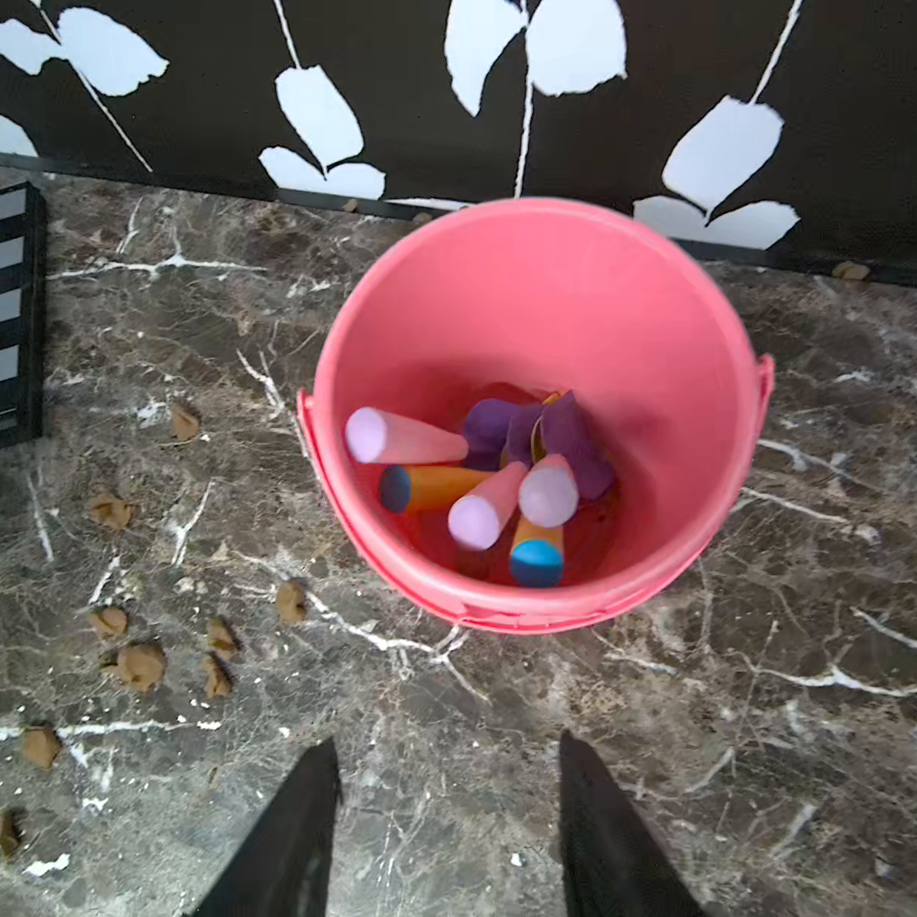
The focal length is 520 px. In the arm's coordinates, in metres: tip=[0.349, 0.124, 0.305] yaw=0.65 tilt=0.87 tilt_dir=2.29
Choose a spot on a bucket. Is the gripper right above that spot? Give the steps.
Bucket: pixel (505, 261)
Going straight down, the gripper lands at: (475, 722)
Error right in the image ≈ 0.025 m
Error up in the image ≈ 0.230 m
Image right, in the arm's axes = (cos(yaw), sin(yaw)) = (cos(0.65), sin(0.65)) = (0.796, 0.605)
Image up, in the arm's axes = (-sin(yaw), cos(yaw)) = (-0.605, 0.796)
Move = error right × image right + error up × image up = 0.025 × (0.796, 0.605) + 0.230 × (-0.605, 0.796) = (-0.119, 0.198) m
Goal = tip + move = (0.349, 0.124) + (-0.119, 0.198) = (0.230, 0.322) m
Distance to move = √((-0.119)² + 0.198²) = 0.231 m
Lined up (within 0.02 m)? 0.231 ≥ 0.02, so no
